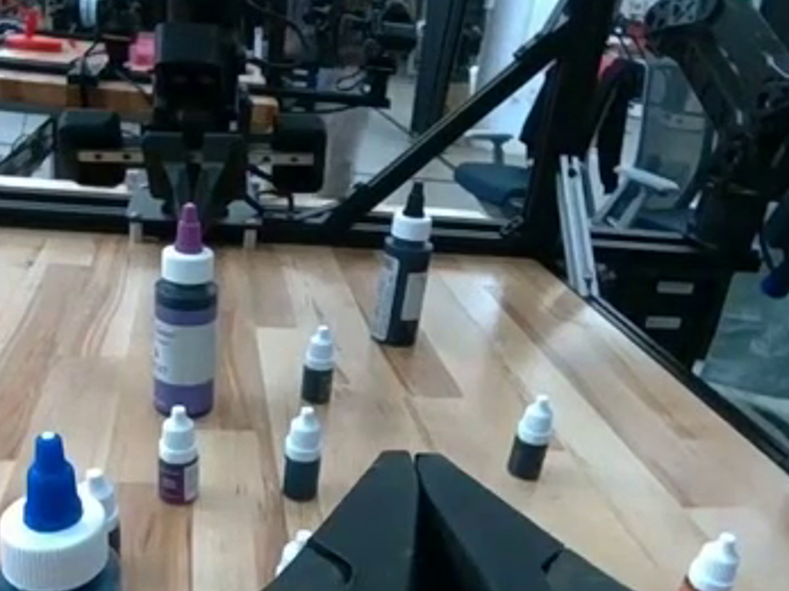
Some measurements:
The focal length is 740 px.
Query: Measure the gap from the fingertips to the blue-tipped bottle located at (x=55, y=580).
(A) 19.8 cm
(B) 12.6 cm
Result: B
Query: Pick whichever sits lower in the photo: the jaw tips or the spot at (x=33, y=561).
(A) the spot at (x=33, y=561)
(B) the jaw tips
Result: A
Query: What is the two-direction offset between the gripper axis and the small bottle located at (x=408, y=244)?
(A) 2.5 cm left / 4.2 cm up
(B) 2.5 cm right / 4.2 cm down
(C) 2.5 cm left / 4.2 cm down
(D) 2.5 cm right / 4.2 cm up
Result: B
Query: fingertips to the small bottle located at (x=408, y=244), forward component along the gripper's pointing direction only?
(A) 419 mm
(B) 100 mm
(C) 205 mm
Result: A
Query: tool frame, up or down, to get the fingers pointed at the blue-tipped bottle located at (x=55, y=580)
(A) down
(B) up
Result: A
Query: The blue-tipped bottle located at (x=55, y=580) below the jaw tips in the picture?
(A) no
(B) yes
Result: B
